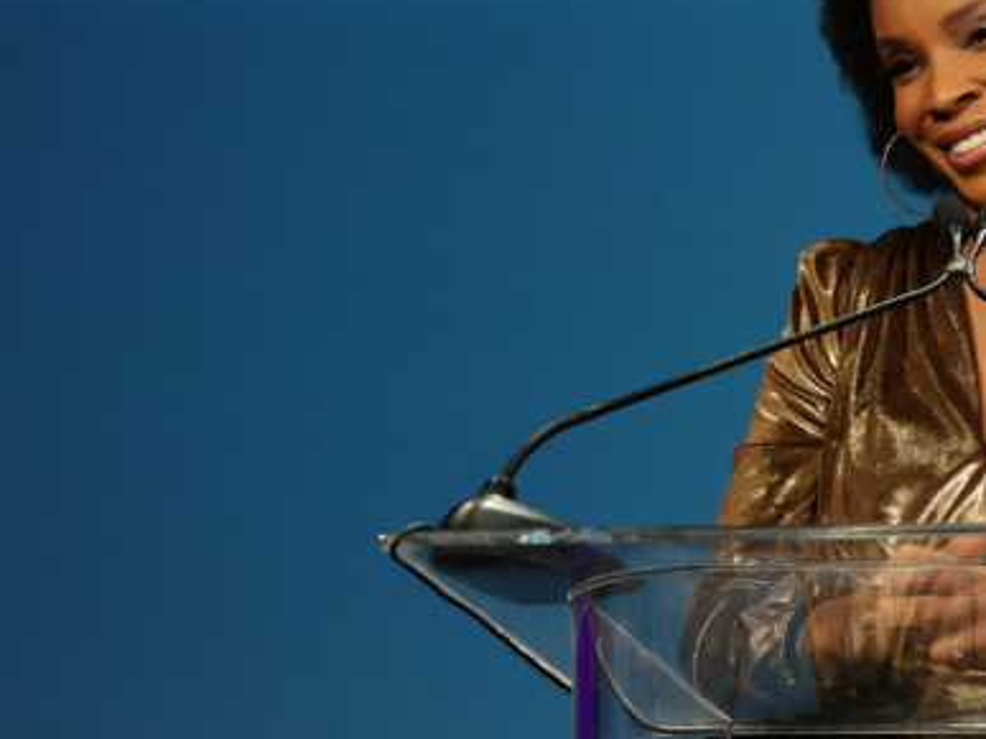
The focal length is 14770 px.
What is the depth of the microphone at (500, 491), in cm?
964.4
